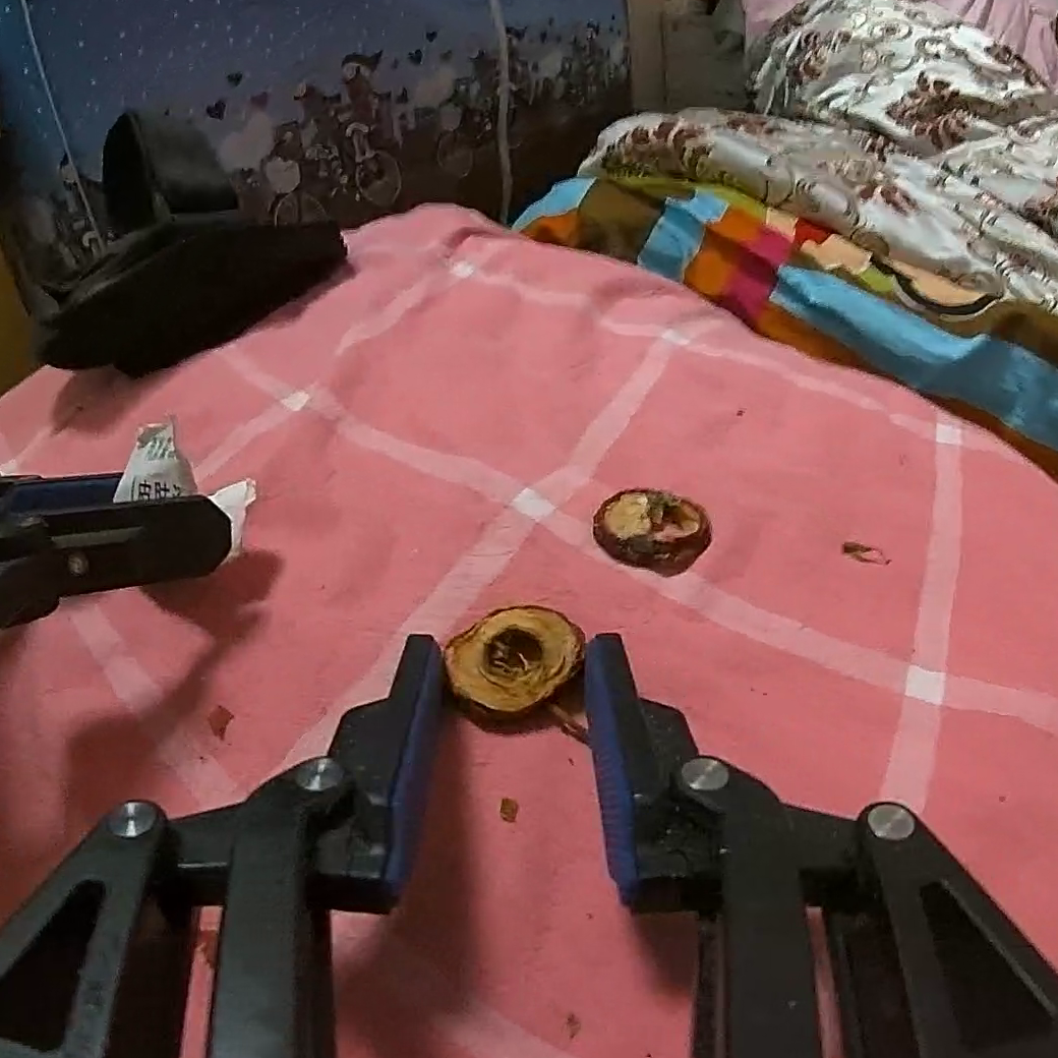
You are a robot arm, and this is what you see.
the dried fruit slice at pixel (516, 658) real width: 0.028 metres
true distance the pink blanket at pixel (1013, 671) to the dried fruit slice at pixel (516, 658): 0.117 metres
